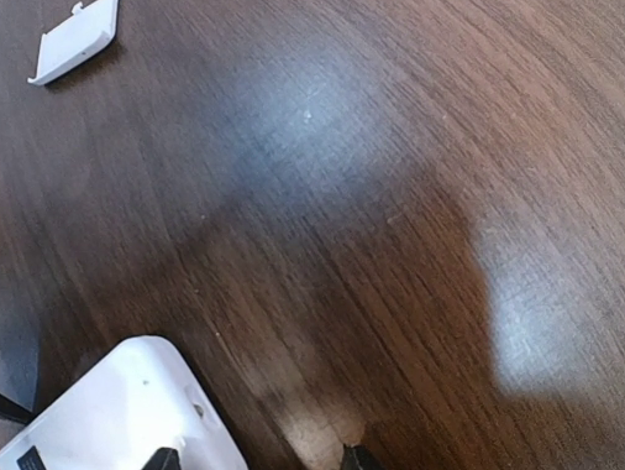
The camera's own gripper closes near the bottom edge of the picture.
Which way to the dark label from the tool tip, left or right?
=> left
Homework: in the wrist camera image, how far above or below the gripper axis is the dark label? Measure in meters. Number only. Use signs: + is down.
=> 0.033
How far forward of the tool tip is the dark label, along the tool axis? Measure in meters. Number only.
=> 0.016
